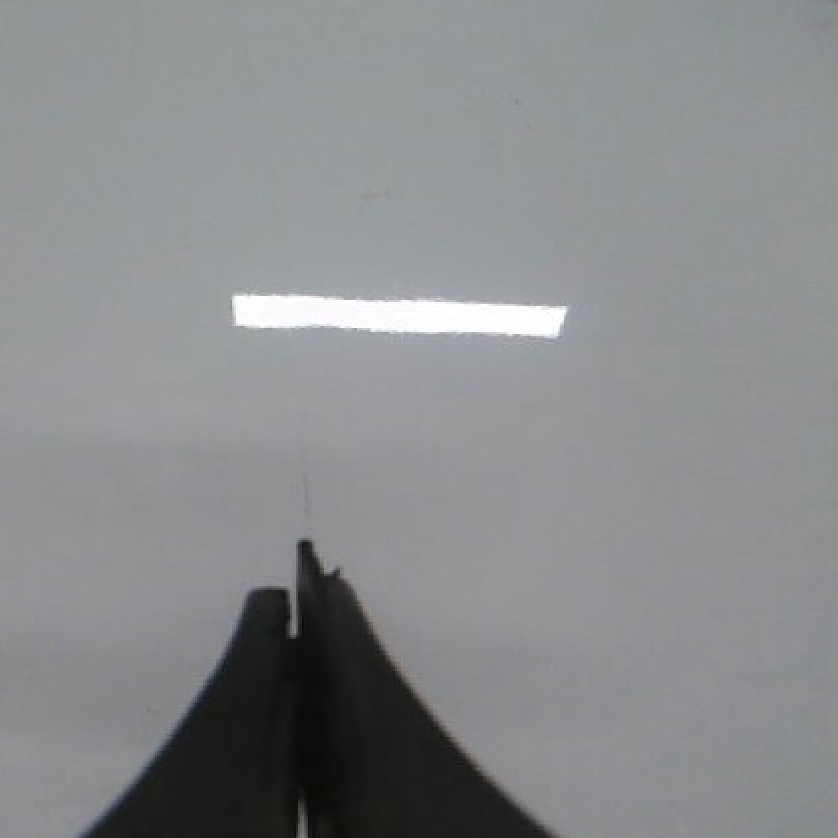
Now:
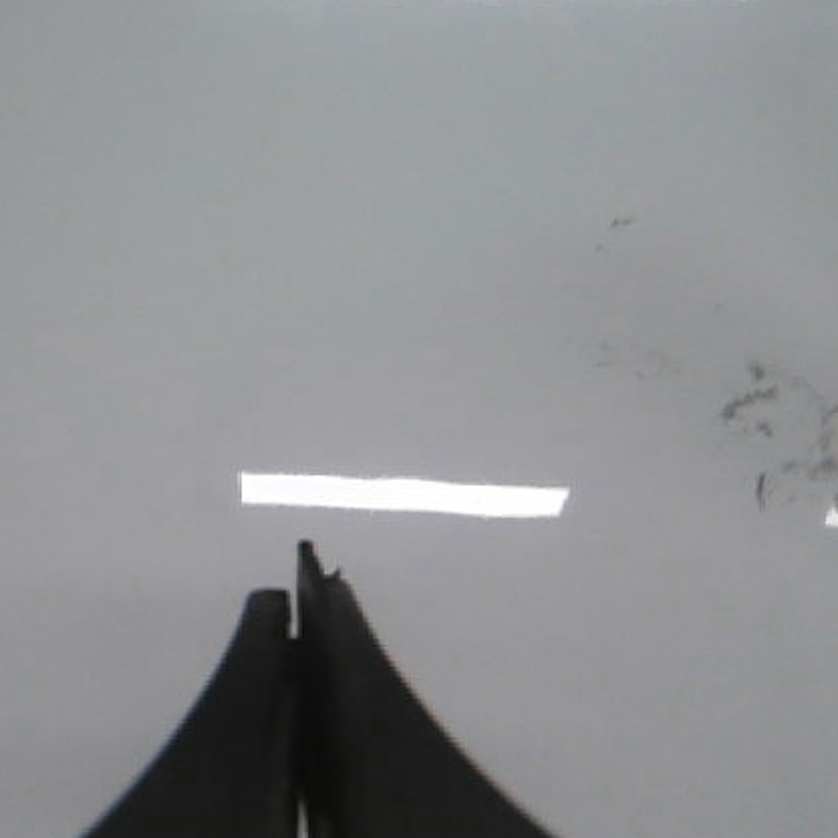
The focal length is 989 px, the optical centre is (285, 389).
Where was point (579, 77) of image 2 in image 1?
out of view
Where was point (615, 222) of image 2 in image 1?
out of view
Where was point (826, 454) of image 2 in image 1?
out of view
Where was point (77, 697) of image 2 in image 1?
[23, 350]
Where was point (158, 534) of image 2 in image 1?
[114, 153]
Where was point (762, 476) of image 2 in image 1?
out of view
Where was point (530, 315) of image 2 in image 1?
out of view
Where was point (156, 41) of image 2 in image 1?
out of view
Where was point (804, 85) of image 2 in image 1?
out of view
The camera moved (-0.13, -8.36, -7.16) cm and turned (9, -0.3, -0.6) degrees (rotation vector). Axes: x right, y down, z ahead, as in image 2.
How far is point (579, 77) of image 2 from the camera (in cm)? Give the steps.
Same point in image 1: out of view, so can't triangulate
Depth by eye ≈ 42.4 cm
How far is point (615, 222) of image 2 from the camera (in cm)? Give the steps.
Same point in image 1: out of view, so can't triangulate
Depth by eye ≈ 41.3 cm
